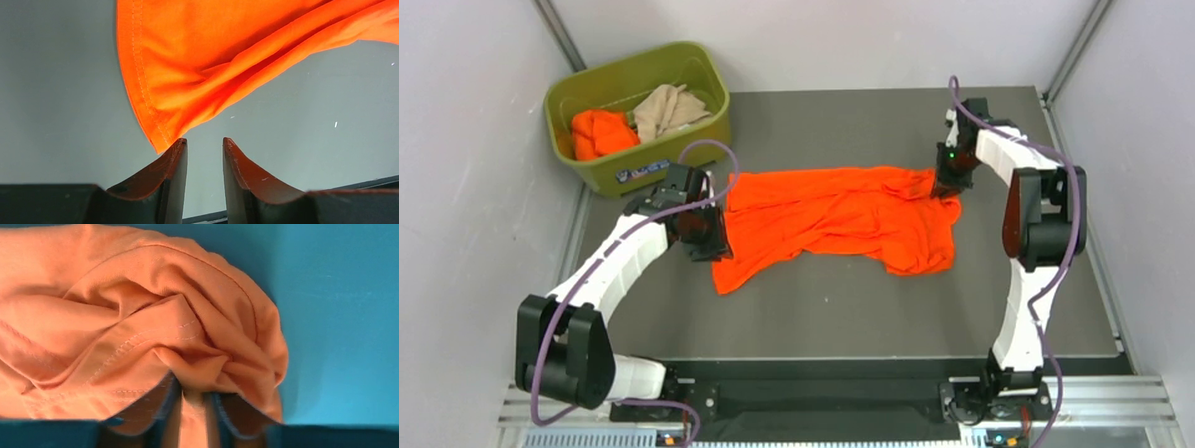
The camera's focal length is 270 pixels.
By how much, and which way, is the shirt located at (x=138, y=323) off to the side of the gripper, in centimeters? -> Left: 2.5 cm.
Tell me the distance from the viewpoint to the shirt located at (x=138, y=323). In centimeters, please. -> Around 12.9 cm.
